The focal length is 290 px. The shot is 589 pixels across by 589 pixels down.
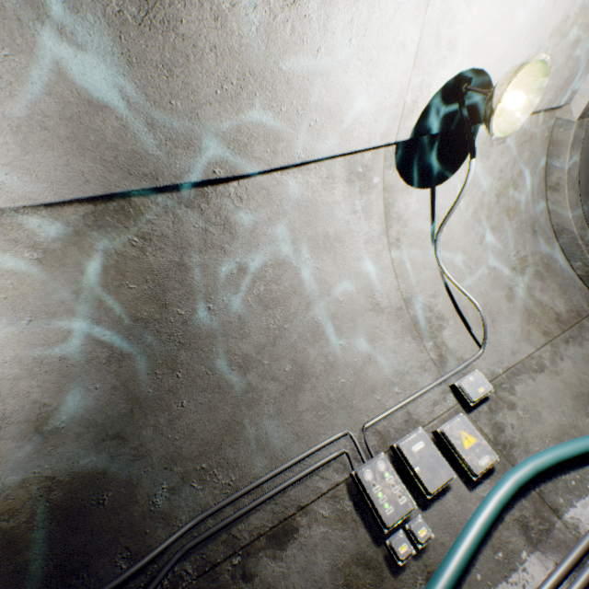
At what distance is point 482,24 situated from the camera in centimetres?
203

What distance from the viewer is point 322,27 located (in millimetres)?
1573

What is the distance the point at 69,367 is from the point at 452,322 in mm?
3232

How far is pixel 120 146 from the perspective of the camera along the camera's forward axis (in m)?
1.48

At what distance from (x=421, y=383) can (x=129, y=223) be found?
2.67 meters

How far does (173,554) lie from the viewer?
184 centimetres

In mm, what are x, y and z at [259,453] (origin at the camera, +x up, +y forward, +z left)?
(-1182, 2193, 257)

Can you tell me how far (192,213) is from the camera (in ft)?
6.42

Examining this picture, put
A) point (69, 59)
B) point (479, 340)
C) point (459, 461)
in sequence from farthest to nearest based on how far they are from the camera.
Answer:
point (479, 340) → point (459, 461) → point (69, 59)

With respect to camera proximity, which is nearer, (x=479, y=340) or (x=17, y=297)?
(x=17, y=297)

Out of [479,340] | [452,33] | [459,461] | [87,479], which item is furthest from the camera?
[479,340]

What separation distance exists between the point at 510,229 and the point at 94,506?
15.0ft

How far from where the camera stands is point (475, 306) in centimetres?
282

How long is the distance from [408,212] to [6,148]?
2.80 m

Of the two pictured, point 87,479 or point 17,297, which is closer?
point 17,297

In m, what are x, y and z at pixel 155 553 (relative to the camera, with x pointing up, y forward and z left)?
(-1.51, 1.71, 0.81)

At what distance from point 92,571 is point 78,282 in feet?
5.47

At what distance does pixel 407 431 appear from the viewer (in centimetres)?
249

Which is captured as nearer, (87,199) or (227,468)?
(87,199)

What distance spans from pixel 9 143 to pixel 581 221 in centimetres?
525

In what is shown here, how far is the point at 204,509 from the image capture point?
1.98 m

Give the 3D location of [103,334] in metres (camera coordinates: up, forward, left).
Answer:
(-0.26, 1.91, 1.24)

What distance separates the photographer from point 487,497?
2.15m
